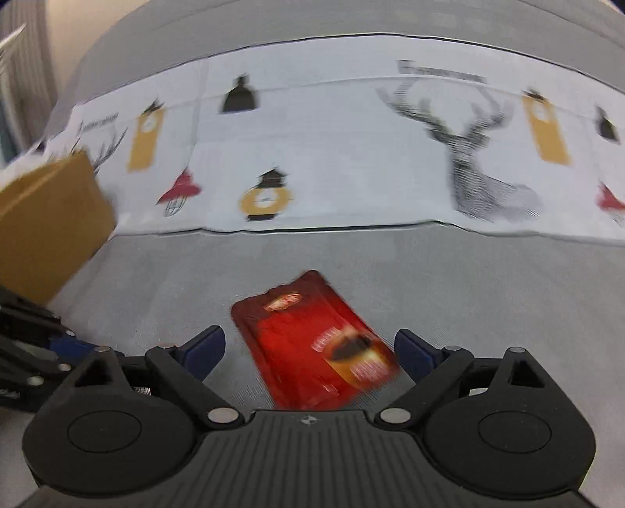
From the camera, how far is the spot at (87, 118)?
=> 41.0cm
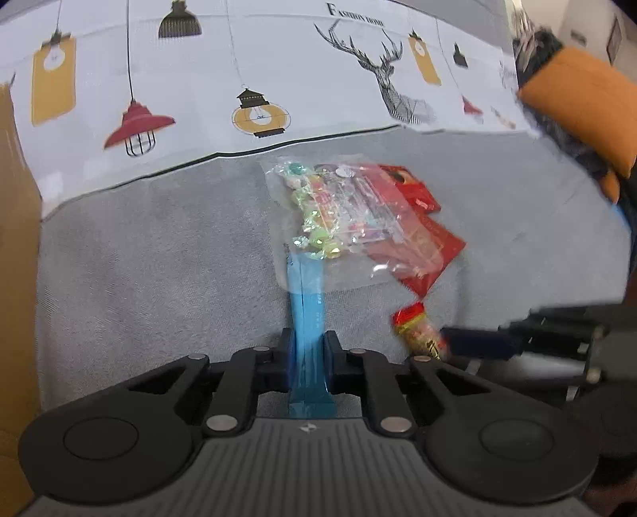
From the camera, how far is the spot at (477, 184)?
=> 32.6cm
